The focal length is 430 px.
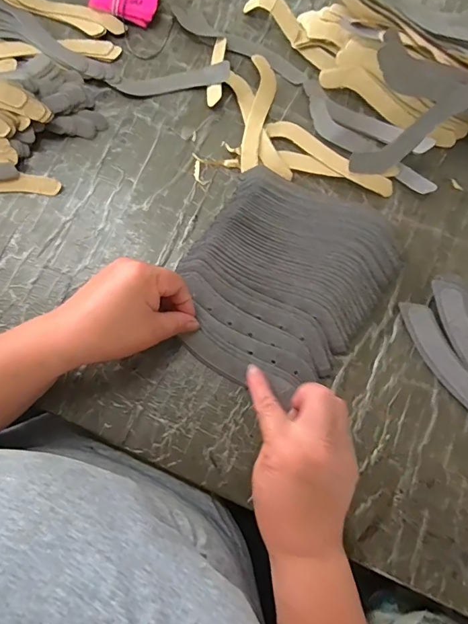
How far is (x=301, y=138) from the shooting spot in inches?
16.95

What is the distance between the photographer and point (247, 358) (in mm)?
389

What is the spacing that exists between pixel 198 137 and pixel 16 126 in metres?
0.180

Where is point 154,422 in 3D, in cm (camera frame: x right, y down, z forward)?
(-7.1, 9.7, 37.8)

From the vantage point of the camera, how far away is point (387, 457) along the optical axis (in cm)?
39.0

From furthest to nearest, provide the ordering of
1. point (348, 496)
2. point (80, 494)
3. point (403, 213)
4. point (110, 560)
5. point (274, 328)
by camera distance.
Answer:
point (403, 213) > point (274, 328) > point (348, 496) > point (80, 494) > point (110, 560)

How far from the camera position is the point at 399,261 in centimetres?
40.8

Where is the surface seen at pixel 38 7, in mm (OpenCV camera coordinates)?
(-216, -337, 436)

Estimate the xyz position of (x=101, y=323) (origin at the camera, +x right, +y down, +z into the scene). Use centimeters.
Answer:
(-10.0, 0.8, 31.2)

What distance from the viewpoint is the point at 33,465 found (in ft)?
0.843

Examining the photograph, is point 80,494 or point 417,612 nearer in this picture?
point 80,494

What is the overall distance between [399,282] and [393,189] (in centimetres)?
9.5

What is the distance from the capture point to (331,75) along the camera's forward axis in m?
0.438

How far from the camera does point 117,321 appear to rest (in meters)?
0.316

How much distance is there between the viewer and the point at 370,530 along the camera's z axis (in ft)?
1.235

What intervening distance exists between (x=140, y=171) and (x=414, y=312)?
0.295m

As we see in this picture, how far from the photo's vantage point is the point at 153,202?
0.417 m

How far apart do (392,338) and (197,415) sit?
19.1 centimetres

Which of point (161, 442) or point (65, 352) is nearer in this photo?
point (65, 352)

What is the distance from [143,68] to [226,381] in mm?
340

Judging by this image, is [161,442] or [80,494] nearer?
[80,494]

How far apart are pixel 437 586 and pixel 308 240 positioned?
0.303m

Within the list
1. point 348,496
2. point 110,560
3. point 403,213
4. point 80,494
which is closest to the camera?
point 110,560
